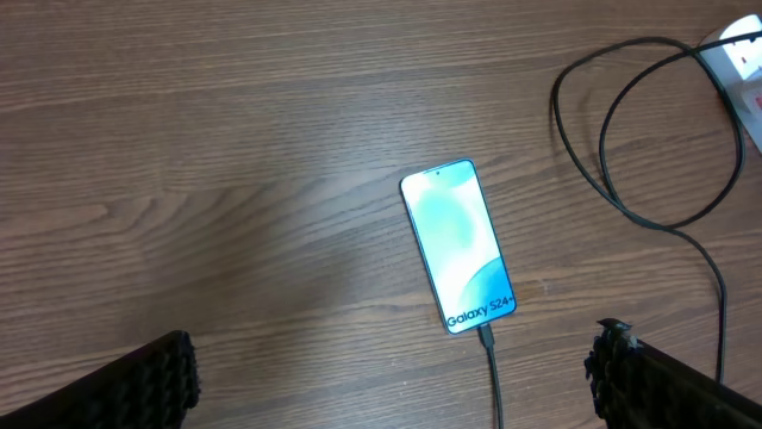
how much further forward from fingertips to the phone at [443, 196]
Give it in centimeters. Around 26.9 cm
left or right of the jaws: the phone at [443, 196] Right
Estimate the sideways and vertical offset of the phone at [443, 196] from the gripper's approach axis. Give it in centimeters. Right 5.8 cm; down 7.4 cm
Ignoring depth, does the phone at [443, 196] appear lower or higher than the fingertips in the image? Higher
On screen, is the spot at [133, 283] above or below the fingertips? Above
